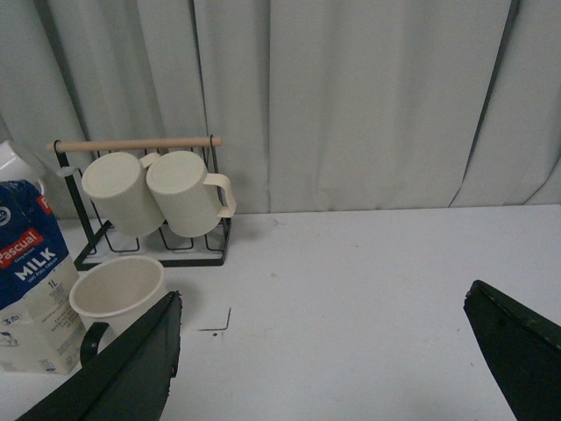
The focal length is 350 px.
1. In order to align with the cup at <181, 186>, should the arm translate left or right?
Left
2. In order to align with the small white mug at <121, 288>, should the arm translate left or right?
Left
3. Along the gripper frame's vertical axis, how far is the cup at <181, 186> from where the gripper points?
11.4 centimeters down
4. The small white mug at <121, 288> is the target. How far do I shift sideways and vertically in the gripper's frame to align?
19.7 centimeters to the left / 21.2 centimeters down
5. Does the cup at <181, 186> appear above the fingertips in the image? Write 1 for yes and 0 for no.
1
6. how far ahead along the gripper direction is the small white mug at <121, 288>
23.5 centimeters
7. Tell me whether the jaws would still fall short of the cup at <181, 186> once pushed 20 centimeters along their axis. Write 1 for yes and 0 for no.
1
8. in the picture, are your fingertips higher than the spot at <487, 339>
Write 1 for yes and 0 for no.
1
